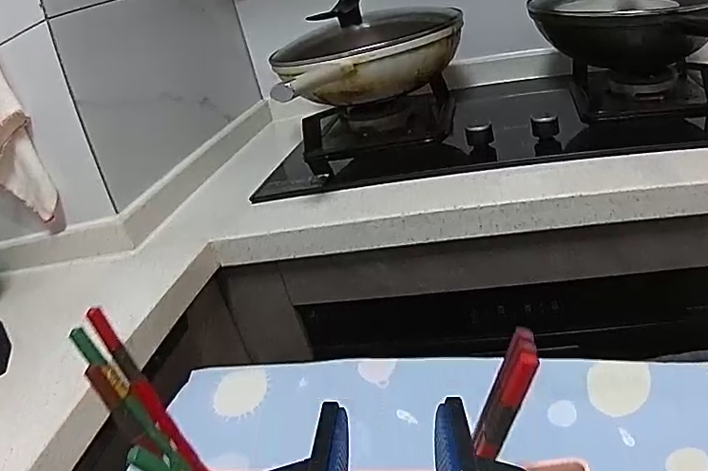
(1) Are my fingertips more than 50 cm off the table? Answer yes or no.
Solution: no
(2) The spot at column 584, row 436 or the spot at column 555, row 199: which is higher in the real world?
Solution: the spot at column 555, row 199
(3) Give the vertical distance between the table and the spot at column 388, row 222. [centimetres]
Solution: 3.8 cm
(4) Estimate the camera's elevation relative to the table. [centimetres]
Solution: 34.5 cm
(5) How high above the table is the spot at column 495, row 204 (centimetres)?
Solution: 4.5 cm
